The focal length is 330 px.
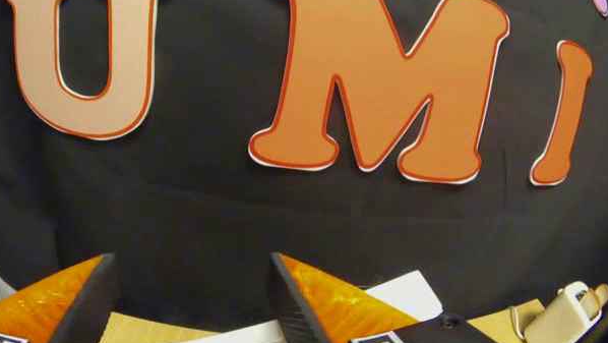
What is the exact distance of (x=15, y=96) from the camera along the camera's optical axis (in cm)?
37.4

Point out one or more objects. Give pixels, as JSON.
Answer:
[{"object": "toaster", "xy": [558, 322]}]

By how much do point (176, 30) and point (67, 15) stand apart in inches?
7.04

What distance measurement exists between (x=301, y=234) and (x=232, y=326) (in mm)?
287

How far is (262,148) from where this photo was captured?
417 millimetres

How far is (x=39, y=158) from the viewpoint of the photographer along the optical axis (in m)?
0.428

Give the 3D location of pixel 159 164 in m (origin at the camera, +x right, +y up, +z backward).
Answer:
(-0.202, 0.009, -0.423)

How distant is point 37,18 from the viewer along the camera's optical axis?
0.310 metres

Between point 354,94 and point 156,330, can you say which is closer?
point 354,94

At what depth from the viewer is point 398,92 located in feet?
1.332

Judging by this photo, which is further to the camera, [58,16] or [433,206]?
[433,206]

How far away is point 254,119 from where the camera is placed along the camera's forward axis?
403 mm

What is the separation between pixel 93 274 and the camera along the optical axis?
11.0 cm

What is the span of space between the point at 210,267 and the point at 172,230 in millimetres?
98

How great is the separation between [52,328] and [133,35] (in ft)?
1.314

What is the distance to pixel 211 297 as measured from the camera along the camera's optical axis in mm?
537

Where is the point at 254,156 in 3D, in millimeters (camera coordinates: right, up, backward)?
(-64, 23, -421)

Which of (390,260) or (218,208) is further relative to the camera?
(390,260)
